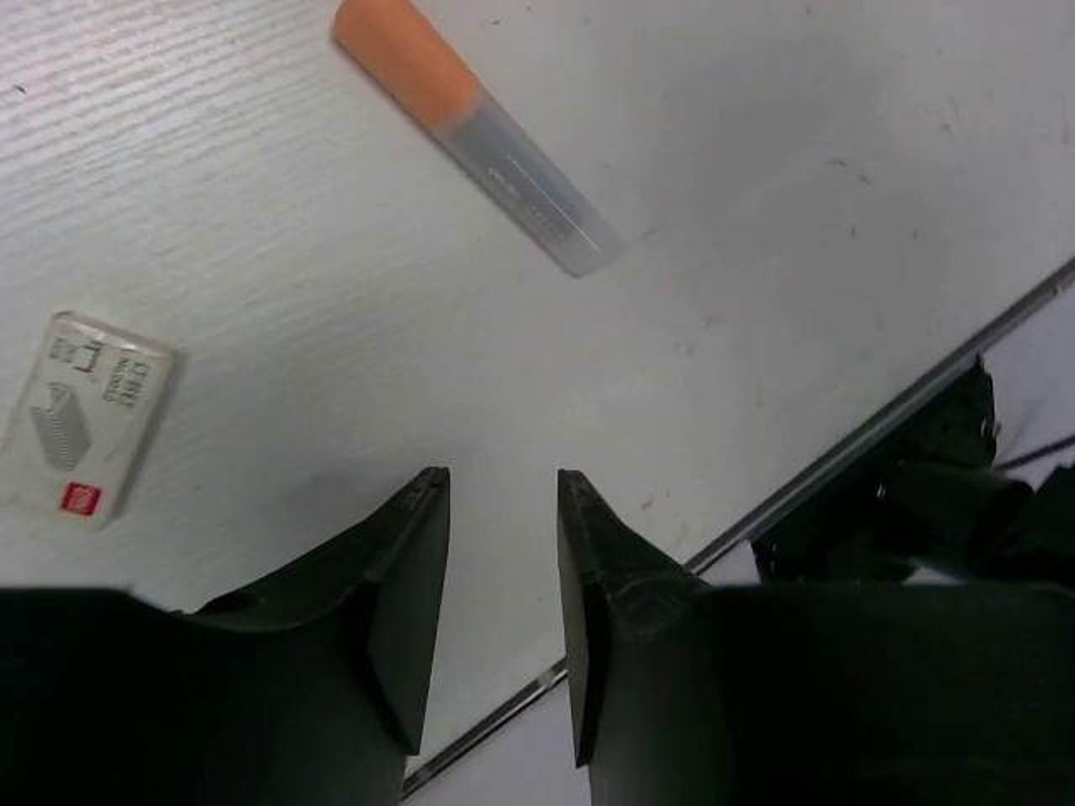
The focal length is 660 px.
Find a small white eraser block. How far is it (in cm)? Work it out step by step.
Pixel: (94, 387)
Opposite edges: (44, 511), (117, 330)
Size in the image = sqrt((117 - 44)^2 + (511 - 330)^2) = 195 px
Actual size ≈ 5.3 cm
Depth = focal length * actual size / size in the image = 660 * 5.3 / 195 = 17.9 cm
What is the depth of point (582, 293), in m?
0.26
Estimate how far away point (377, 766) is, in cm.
8.0
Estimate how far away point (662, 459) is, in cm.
30.1
